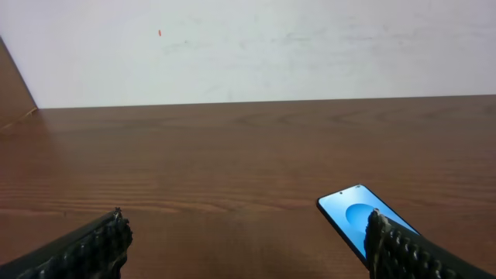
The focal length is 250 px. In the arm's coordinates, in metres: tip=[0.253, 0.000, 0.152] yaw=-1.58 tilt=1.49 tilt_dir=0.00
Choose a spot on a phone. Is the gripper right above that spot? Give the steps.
Phone: at (346, 206)
Going straight down, the gripper lands: below the picture
Gap right in the picture ≈ 0.113 m
Gap up in the picture ≈ 0.160 m
Picture right, in the arm's axes = (cos(yaw), sin(yaw)) = (cos(-1.58), sin(-1.58)) = (-0.009, -1.000)
Picture up, in the arm's axes = (-sin(yaw), cos(yaw)) = (1.000, -0.009)
Move = gap right * picture right + gap up * picture up = 0.113 * (-0.009, -1.000) + 0.160 * (1.000, -0.009) = (0.159, -0.114) m
Target = tip + move = (0.253, 0.000) + (0.159, -0.114) = (0.412, -0.114) m
Length of the move = sqrt(0.159^2 + (-0.114)^2) = 0.196 m
Lined up (within 0.02 m)? 0.196 >= 0.02, so no
